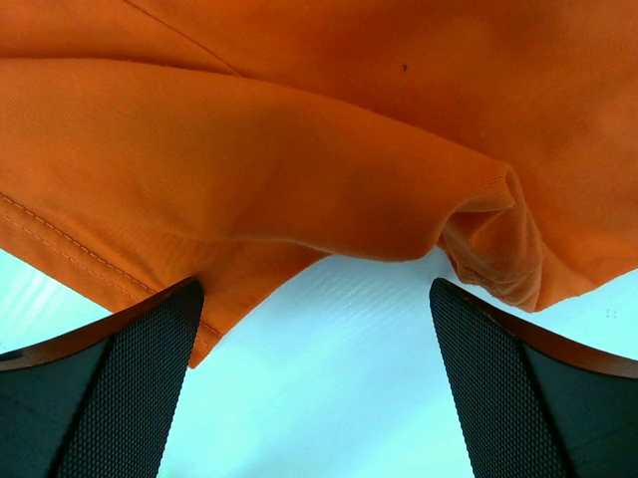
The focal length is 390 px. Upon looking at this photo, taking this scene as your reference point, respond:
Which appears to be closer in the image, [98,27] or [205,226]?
[98,27]

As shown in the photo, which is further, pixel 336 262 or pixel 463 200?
pixel 336 262

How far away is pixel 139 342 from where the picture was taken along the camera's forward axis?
9.8 cm

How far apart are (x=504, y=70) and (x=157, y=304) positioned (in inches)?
4.65

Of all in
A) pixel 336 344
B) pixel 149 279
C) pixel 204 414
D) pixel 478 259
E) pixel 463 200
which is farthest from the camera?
pixel 204 414

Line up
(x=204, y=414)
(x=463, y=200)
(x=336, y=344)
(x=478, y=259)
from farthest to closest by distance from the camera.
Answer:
(x=204, y=414) → (x=336, y=344) → (x=478, y=259) → (x=463, y=200)

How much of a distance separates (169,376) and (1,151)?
0.08 meters

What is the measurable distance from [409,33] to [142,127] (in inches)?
3.02

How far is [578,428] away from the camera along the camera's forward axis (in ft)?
0.21

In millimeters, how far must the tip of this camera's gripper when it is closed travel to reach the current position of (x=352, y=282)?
16

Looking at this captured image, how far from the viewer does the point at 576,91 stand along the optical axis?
11.0cm

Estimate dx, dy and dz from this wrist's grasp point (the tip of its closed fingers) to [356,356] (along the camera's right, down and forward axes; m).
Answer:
(0.019, 0.035, 0.027)

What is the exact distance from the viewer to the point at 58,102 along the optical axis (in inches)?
4.11

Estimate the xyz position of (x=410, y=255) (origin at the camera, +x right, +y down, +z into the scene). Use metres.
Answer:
(0.022, 0.004, 0.096)

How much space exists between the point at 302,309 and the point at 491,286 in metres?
0.07

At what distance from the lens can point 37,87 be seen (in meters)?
0.10

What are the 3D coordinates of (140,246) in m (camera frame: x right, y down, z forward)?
(-0.065, 0.003, 0.140)

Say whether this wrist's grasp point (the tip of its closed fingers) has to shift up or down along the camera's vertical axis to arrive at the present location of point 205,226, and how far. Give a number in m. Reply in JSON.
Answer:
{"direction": "up", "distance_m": 0.022}

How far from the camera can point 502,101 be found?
11.2 centimetres

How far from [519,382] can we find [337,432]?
0.15m

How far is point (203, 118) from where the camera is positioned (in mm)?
104

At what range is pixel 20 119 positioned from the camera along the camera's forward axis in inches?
4.25

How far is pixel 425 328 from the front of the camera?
16.9 centimetres

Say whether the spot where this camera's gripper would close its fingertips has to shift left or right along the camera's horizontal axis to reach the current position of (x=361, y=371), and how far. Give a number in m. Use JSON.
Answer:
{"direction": "right", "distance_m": 0.022}

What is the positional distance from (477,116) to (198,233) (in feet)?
0.31

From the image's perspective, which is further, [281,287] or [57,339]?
[281,287]

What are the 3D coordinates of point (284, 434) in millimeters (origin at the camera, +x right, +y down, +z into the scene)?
(-19, 105, 208)
